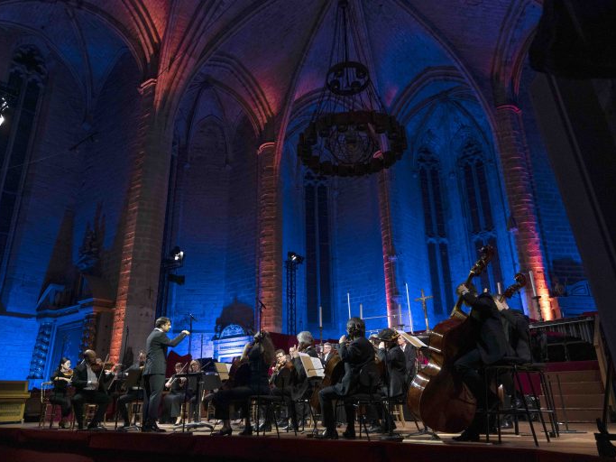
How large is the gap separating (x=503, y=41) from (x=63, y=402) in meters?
15.5

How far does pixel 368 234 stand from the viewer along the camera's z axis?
19.1 m

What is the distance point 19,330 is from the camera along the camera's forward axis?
13.3 metres

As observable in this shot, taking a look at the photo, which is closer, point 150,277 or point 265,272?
point 150,277

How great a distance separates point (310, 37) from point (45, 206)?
419 inches

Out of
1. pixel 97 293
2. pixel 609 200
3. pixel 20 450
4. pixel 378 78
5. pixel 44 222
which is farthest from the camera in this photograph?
pixel 378 78

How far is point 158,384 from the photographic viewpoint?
6.26 m

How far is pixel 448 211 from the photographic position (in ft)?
65.2

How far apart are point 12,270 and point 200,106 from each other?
922 centimetres

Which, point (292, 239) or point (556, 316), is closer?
point (556, 316)

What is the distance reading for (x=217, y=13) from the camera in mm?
14111

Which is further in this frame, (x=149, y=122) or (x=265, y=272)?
(x=265, y=272)

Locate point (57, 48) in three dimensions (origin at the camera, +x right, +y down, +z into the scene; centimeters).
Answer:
(-875, -637, 1594)

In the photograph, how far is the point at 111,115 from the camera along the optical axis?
50.3 ft

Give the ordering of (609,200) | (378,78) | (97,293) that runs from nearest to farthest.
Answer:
(609,200) → (97,293) → (378,78)

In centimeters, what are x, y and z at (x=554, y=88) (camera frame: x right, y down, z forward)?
(115, -66, 213)

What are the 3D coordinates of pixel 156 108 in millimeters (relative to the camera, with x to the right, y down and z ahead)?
(-4366, -3521, 13155)

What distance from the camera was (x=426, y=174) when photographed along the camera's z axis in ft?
67.2

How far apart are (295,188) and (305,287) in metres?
4.53

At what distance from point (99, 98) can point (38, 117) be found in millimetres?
2100

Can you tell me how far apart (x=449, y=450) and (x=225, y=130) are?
17817 millimetres

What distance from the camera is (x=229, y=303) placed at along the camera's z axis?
16868 mm

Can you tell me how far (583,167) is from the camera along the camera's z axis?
2.00 metres
